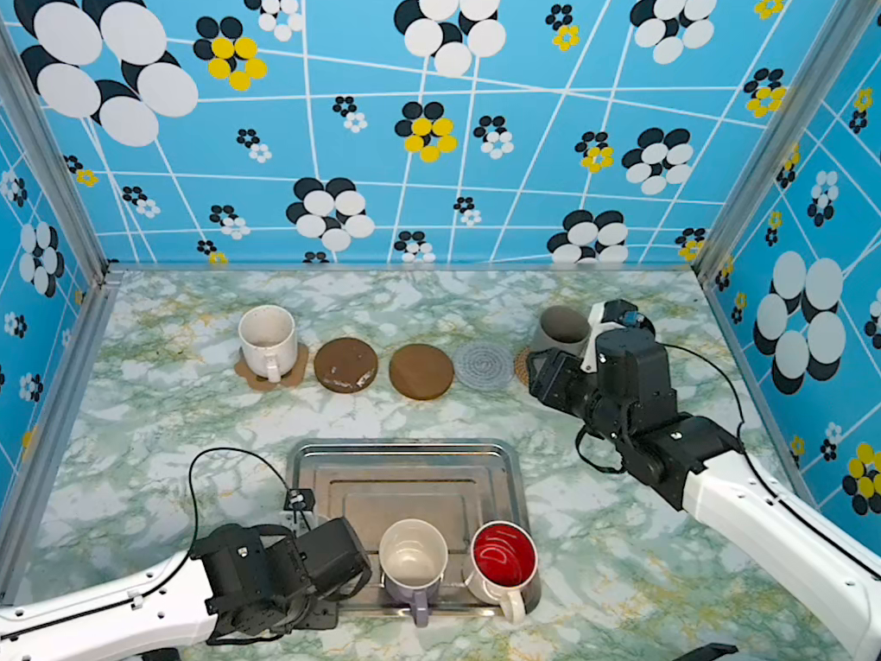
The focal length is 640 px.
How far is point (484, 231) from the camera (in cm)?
121.5
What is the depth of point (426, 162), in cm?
109.6
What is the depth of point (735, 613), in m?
0.831
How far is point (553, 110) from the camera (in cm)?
101.8
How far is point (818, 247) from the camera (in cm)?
96.7
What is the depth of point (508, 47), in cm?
94.6
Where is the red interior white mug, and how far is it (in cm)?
(504, 555), 86.0 cm
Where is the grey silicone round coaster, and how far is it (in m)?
(482, 365), 1.076 m
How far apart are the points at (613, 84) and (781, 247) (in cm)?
40.1
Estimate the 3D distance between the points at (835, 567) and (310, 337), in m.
0.799
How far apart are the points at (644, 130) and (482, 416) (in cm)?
54.2
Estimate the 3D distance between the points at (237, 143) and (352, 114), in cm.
20.0
